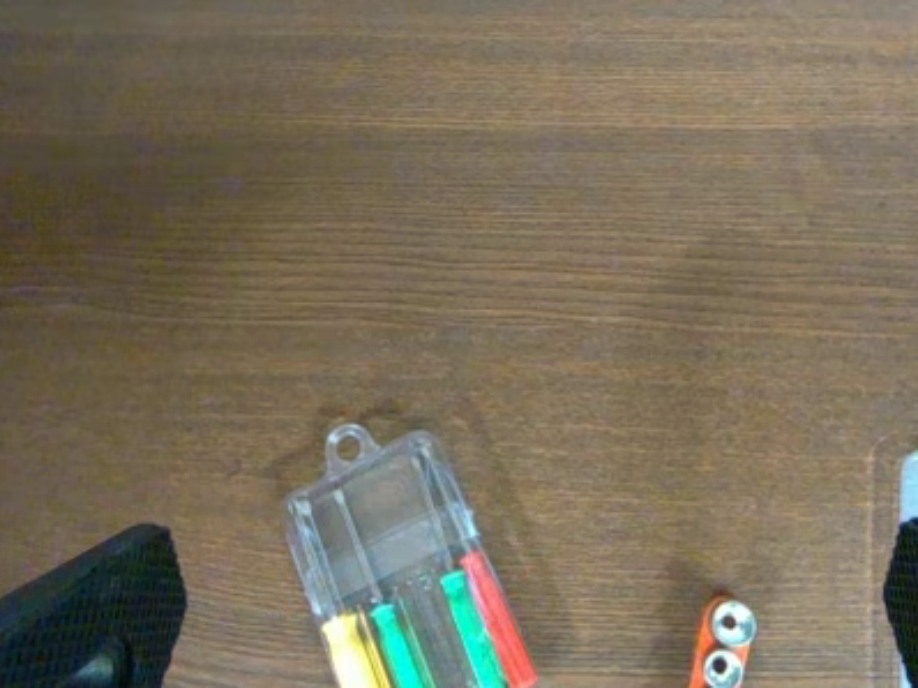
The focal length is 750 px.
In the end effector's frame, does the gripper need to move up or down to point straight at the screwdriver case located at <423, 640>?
Down

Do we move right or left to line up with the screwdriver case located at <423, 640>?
Left

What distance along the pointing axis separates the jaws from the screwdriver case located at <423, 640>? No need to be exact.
14 centimeters

